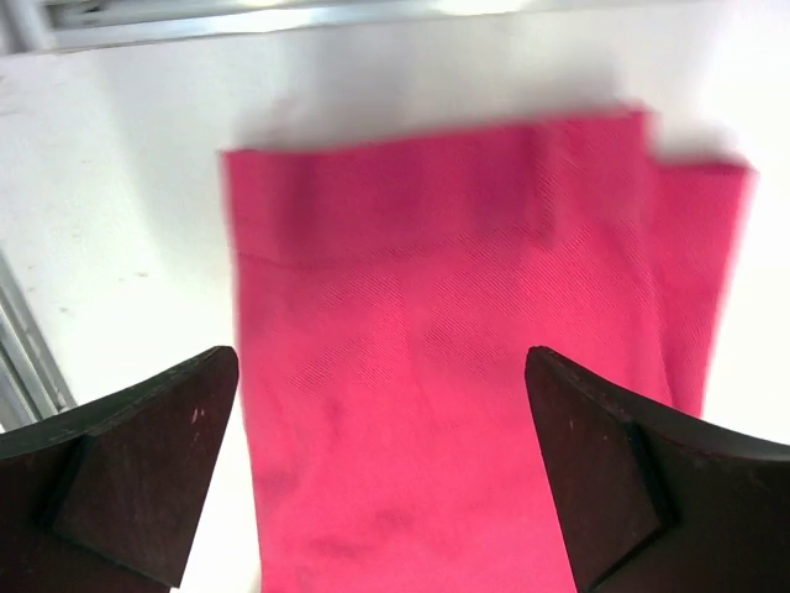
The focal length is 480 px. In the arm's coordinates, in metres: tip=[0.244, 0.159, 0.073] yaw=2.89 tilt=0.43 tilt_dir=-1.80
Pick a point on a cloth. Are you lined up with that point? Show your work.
Cloth: pixel (407, 264)
Spot straight below the gripper: (387, 272)
Gap right in the picture ≈ 0.009 m
Gap up in the picture ≈ 0.003 m
Picture right, in the arm's axes = (cos(yaw), sin(yaw)) = (cos(2.89), sin(2.89)) = (-0.969, 0.249)
Picture up, in the arm's axes = (-sin(yaw), cos(yaw)) = (-0.249, -0.969)
Move = gap right * picture right + gap up * picture up = 0.009 * (-0.969, 0.249) + 0.003 * (-0.249, -0.969) = (-0.009, -0.001) m
Target = tip + move = (0.244, 0.159) + (-0.009, -0.001) = (0.235, 0.158) m
Length of the move = sqrt((-0.009)^2 + (-0.001)^2) = 0.009 m
Lined up (within 0.02 m)? 0.009 < 0.02, so yes
